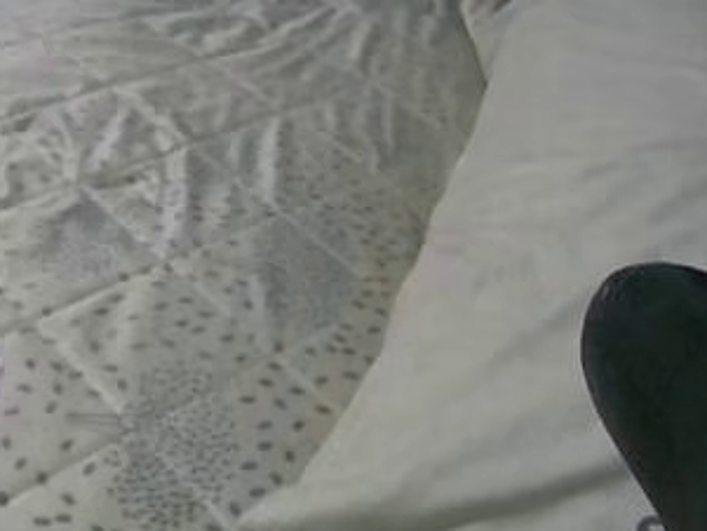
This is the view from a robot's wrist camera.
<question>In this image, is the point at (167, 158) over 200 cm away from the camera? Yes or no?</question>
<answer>No</answer>
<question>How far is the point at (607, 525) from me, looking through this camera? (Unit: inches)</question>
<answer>Approx. 15.7 in</answer>
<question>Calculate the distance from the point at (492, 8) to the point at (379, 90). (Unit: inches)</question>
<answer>Approx. 8.4 in</answer>
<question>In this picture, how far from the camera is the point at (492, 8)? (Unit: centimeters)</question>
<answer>Approx. 95.5 cm</answer>
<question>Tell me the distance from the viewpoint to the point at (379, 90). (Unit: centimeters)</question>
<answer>Approx. 80.8 cm</answer>
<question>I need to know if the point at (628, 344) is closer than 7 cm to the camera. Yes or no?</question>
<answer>No</answer>
